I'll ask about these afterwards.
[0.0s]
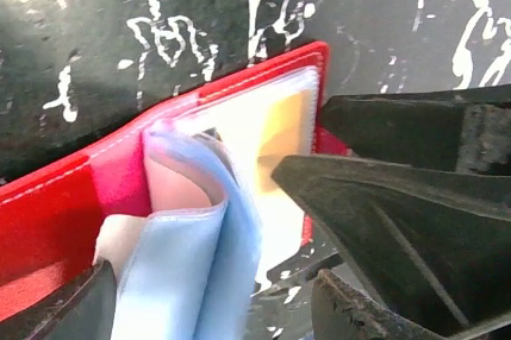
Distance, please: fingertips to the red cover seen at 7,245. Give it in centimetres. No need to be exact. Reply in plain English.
About 6 cm from the red cover seen at 7,245.
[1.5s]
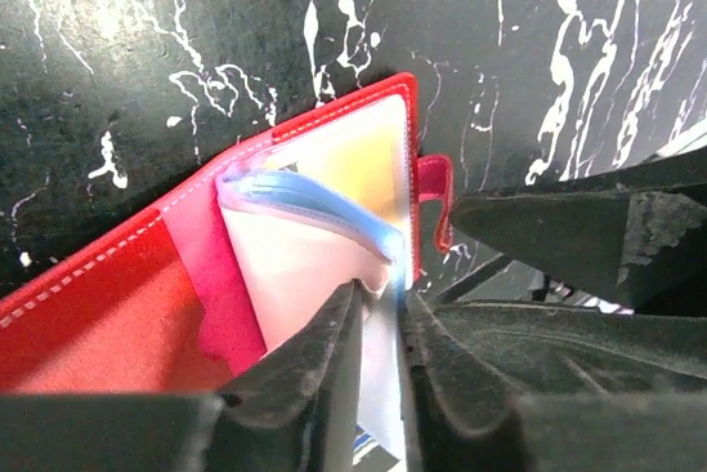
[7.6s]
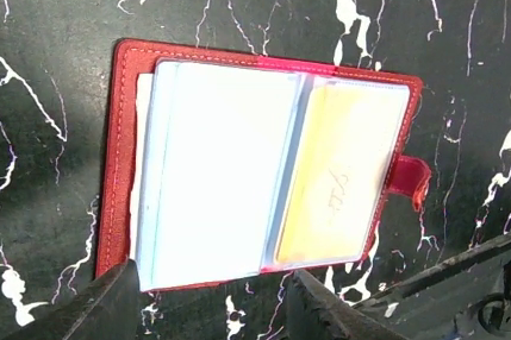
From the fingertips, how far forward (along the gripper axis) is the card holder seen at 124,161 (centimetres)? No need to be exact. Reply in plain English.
6 cm along the approach axis.
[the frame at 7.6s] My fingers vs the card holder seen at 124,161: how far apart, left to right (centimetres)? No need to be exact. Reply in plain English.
Estimate: 3 cm left.
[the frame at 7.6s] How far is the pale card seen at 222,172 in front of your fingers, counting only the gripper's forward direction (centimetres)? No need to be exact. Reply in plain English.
That'd be 7 cm.
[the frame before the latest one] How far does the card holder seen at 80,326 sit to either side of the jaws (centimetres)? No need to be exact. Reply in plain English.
Just about 8 cm left.
